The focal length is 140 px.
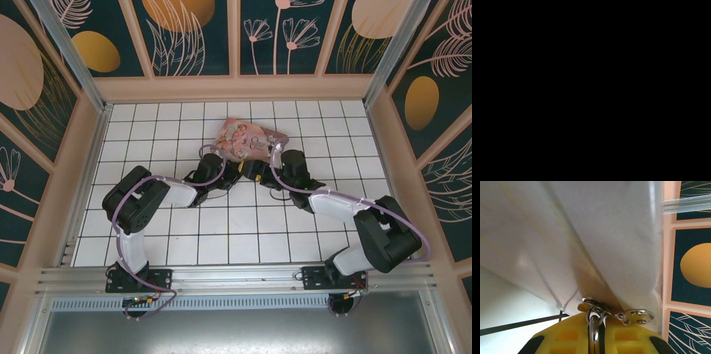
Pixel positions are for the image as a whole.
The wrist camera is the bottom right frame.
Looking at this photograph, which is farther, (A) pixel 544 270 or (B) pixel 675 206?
(B) pixel 675 206

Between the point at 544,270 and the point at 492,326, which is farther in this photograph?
the point at 492,326

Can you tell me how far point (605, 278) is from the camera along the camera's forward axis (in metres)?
0.06

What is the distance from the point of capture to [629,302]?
69 millimetres

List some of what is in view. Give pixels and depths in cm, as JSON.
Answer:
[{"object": "metal hasp", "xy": [593, 307], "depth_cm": 7.6}]

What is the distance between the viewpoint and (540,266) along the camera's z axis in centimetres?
6.8

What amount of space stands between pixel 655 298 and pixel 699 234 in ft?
2.20

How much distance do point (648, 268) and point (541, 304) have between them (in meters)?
0.11

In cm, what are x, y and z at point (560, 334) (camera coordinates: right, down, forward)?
(-1.7, 3.3, 7.1)

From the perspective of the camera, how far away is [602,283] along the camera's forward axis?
64 mm

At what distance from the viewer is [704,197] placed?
563 mm

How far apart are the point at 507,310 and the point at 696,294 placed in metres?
0.65

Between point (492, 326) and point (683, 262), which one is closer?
point (492, 326)

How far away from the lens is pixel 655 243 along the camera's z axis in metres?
0.04

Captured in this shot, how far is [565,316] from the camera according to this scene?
0.16 m

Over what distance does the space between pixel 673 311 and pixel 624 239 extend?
64.2cm

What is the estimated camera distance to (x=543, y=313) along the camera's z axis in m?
0.13

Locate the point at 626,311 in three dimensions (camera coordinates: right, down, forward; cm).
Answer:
(1.6, 2.2, 7.3)
